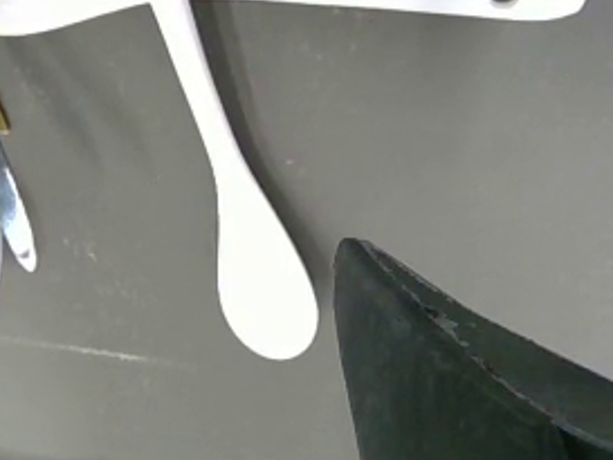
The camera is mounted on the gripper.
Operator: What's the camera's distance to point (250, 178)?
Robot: About 8.0 inches
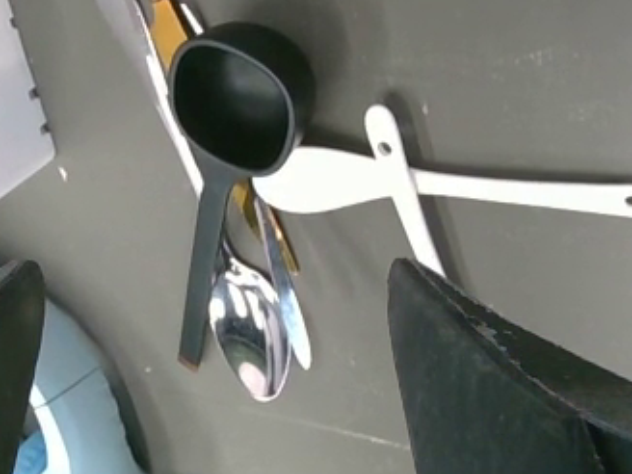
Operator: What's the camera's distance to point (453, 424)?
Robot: About 4.4 inches
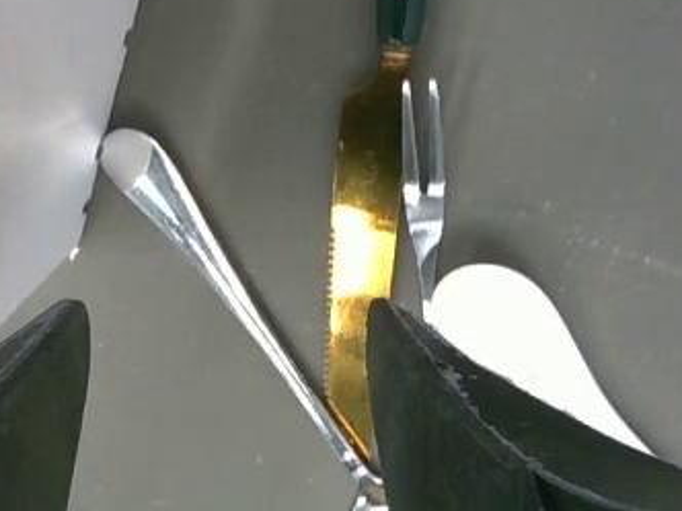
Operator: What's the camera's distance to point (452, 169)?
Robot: About 7.7 inches
